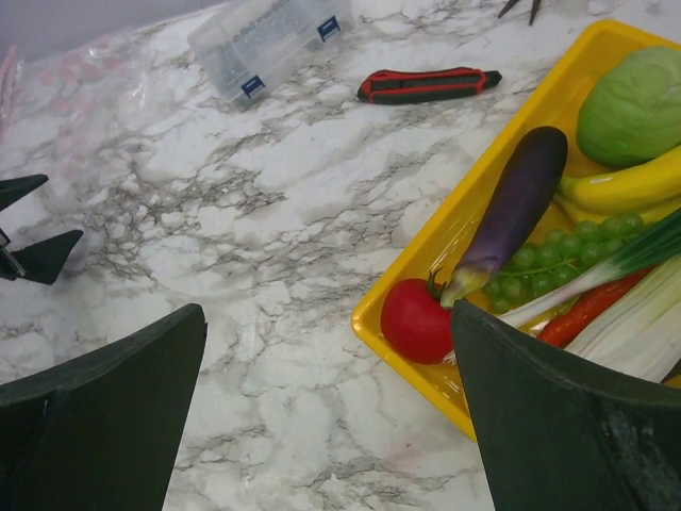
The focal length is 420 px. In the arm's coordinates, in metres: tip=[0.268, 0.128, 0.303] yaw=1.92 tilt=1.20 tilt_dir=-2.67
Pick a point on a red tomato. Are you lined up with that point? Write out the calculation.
Red tomato: at (415, 324)
Spot straight below the gripper: (421, 358)
Error right in the image ≈ -0.001 m
Error up in the image ≈ 0.027 m
Image right, in the arm's axes = (cos(yaw), sin(yaw)) = (cos(1.92), sin(1.92)) = (-0.342, 0.940)
Image up, in the arm's axes = (-sin(yaw), cos(yaw)) = (-0.940, -0.342)
Move = error right · image right + error up · image up = -0.001 · (-0.342, 0.940) + 0.027 · (-0.940, -0.342) = (-0.025, -0.010) m
Target = tip + move = (0.268, 0.128) + (-0.025, -0.010) = (0.243, 0.118) m
Distance to move = √((-0.025)² + (-0.010)²) = 0.027 m
Lined up (within 0.02 m)? 0.027 ≥ 0.02, so no
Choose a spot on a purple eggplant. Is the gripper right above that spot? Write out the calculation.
Purple eggplant: at (526, 188)
Spot straight below the gripper: (421, 358)
Error right in the image ≈ 0.101 m
Error up in the image ≈ 0.139 m
Image right, in the arm's axes = (cos(yaw), sin(yaw)) = (cos(1.92), sin(1.92)) = (-0.342, 0.940)
Image up, in the arm's axes = (-sin(yaw), cos(yaw)) = (-0.940, -0.342)
Move = error right · image right + error up · image up = 0.101 · (-0.342, 0.940) + 0.139 · (-0.940, -0.342) = (-0.165, 0.047) m
Target = tip + move = (0.268, 0.128) + (-0.165, 0.047) = (0.103, 0.175) m
Distance to move = √((-0.165)² + 0.047²) = 0.172 m
Lined up (within 0.02 m)? 0.172 ≥ 0.02, so no
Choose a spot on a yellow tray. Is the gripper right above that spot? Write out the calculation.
Yellow tray: at (607, 42)
Spot straight below the gripper: (421, 358)
Error right in the image ≈ 0.191 m
Error up in the image ≈ 0.279 m
Image right, in the arm's axes = (cos(yaw), sin(yaw)) = (cos(1.92), sin(1.92)) = (-0.342, 0.940)
Image up, in the arm's axes = (-sin(yaw), cos(yaw)) = (-0.940, -0.342)
Move = error right · image right + error up · image up = 0.191 · (-0.342, 0.940) + 0.279 · (-0.940, -0.342) = (-0.328, 0.084) m
Target = tip + move = (0.268, 0.128) + (-0.328, 0.084) = (-0.060, 0.212) m
Distance to move = √((-0.328)² + 0.084²) = 0.339 m
Lined up (within 0.02 m)? 0.339 ≥ 0.02, so no
